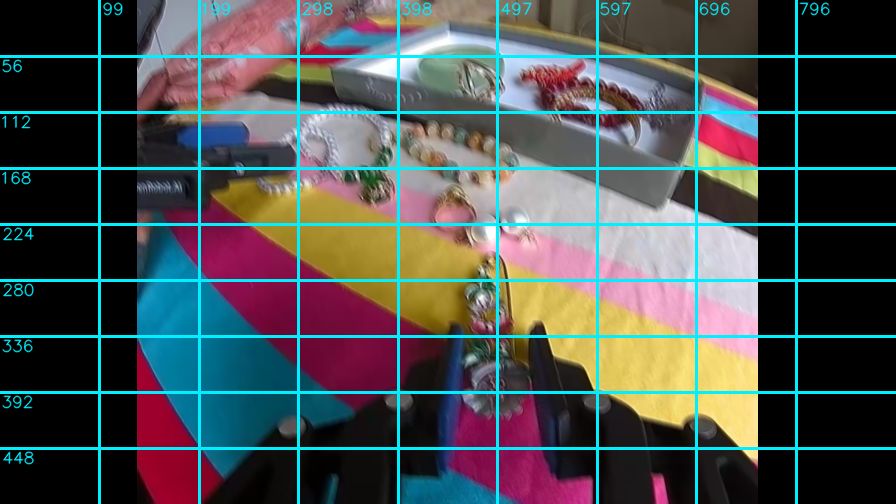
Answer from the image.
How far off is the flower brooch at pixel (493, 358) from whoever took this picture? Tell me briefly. Maybe 0.113 meters.
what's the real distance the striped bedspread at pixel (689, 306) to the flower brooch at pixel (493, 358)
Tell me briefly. Just about 0.093 meters.
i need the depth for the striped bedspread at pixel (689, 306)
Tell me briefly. 0.127 meters or so.
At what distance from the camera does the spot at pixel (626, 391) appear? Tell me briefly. About 0.110 meters from the camera.
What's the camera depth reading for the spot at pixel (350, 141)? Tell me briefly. About 0.241 meters from the camera.
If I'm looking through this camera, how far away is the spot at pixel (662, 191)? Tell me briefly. Roughly 0.155 meters.
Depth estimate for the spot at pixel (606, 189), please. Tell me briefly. 0.179 meters, roughly.
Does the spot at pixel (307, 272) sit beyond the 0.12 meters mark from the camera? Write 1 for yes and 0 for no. 1
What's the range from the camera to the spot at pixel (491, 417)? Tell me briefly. Close to 0.113 meters.
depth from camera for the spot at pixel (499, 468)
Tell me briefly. Maybe 0.101 meters.
